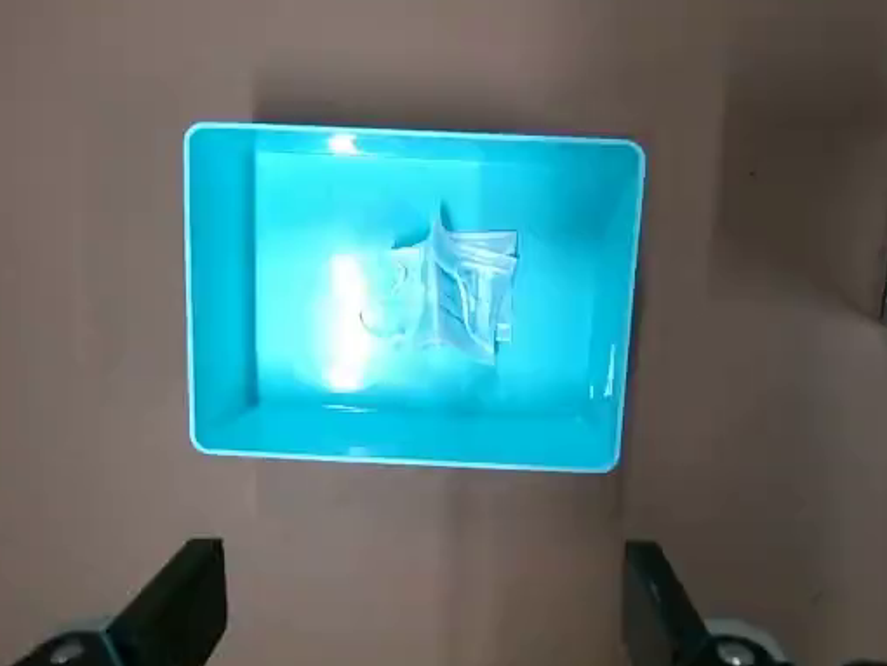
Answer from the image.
Operator: Move the end effector until it points at the blue box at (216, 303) — how far in each direction, sideways and vertical in millimetres? Roughly is fine. Answer in a sentence.
Robot: The in-plane displacement between the gripper axis and the blue box amounts to 189 mm left and 27 mm up.
Operator: Let me know the depth of the blue box. (in millimetres) Roughly is fine. Answer in a sentence.
Robot: Seen from the camera, the blue box lies at a depth of 520 mm.
Operator: Depth to the used mask, please. (in millimetres) Roughly is fine. Answer in a sentence.
Robot: Seen from the camera, the used mask lies at a depth of 555 mm.
